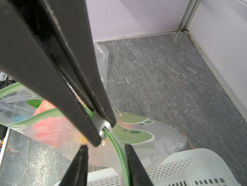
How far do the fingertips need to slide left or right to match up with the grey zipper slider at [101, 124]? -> 0.2 cm left
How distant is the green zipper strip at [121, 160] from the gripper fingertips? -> 1.7 cm
